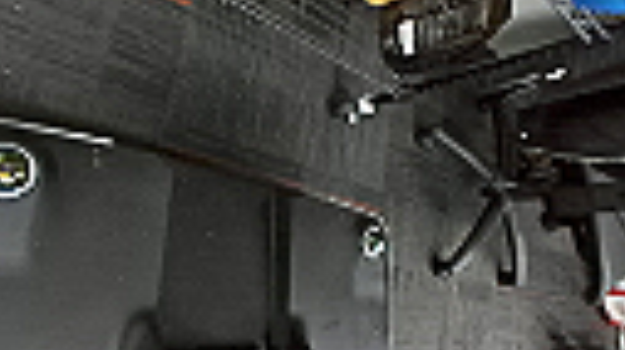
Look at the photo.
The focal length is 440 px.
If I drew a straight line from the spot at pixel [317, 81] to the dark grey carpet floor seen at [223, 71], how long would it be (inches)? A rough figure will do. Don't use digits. Ten inches
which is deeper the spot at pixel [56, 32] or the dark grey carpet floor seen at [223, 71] The dark grey carpet floor seen at [223, 71]
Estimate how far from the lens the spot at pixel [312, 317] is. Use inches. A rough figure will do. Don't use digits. Twenty-five inches
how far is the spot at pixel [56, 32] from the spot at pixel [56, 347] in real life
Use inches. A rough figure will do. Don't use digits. Twenty inches
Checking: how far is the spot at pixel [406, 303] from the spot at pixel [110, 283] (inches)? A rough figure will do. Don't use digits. Thirty-four inches
